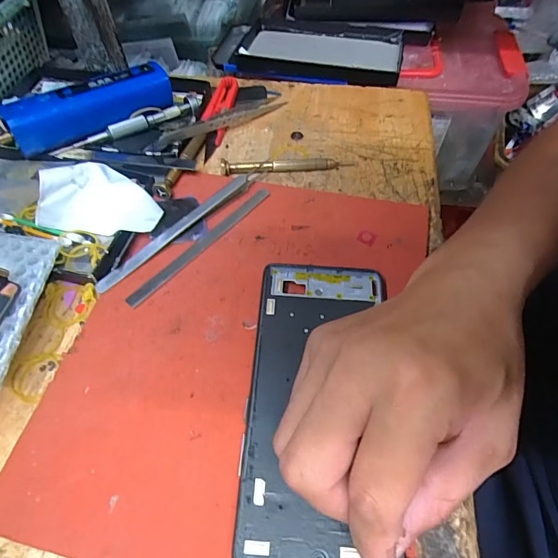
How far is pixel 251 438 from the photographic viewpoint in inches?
7.77

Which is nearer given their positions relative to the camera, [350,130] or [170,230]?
[170,230]

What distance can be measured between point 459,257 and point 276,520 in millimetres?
155

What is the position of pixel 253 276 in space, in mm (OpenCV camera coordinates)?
(-17, -1, 260)

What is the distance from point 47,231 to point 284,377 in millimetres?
195

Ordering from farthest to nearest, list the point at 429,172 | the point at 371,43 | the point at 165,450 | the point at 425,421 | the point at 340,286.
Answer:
1. the point at 371,43
2. the point at 429,172
3. the point at 340,286
4. the point at 165,450
5. the point at 425,421

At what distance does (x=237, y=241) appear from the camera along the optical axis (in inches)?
10.82

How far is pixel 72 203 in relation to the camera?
10.79 inches

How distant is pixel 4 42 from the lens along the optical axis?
335 mm

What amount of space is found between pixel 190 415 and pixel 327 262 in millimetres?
128

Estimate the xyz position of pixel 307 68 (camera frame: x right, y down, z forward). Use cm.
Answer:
(2.8, -21.1, 39.9)

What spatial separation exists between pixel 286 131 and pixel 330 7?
0.646 feet

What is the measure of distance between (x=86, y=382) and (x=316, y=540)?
143 millimetres

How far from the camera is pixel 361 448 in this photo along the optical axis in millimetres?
149

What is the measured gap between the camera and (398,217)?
28.3 centimetres

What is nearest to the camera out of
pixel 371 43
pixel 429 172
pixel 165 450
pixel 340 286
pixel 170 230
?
pixel 165 450

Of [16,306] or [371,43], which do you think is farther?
[371,43]

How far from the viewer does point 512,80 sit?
430 mm

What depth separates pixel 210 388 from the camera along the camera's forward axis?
220 mm

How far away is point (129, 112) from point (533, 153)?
30.0 centimetres

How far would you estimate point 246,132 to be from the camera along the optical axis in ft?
1.132

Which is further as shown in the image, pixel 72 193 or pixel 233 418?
pixel 72 193

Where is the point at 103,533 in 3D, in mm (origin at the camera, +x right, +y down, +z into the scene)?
(-80, 117, 182)
